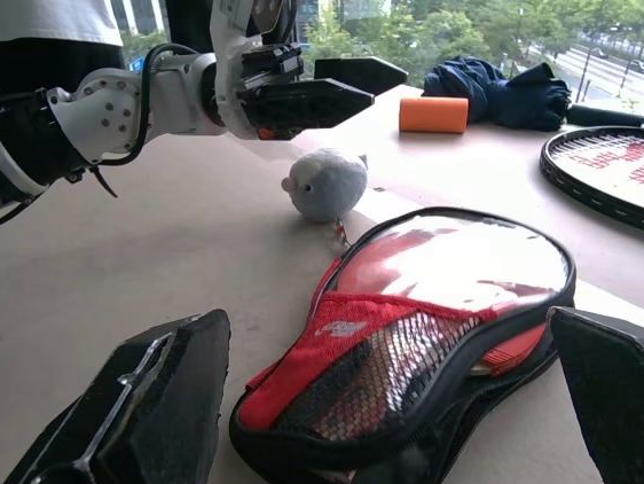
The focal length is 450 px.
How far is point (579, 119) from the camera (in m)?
0.604
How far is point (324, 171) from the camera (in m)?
0.379
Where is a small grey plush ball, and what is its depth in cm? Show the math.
Position in the image: (327, 185)
Edges: (281, 183), (366, 187)
Apparent size = sqrt((366 - 281)**2 + (187 - 183)**2) = 85 px
True size ~ 7.5 cm
Depth = focal length * true size / apparent size = 450 * 7.5 / 85 = 39.7 cm
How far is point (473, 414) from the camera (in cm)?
22.0
